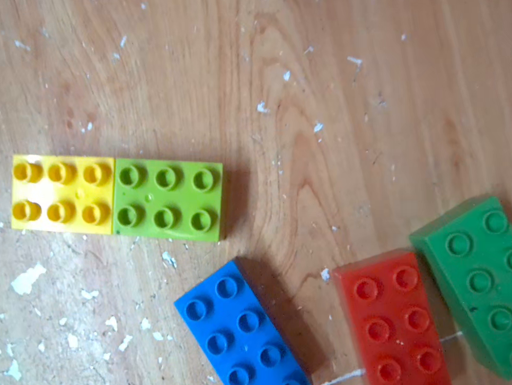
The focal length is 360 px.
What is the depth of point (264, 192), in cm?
17.6
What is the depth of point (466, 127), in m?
0.166
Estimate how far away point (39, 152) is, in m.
0.187
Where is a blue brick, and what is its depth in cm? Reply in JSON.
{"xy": [245, 345], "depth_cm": 15.6}
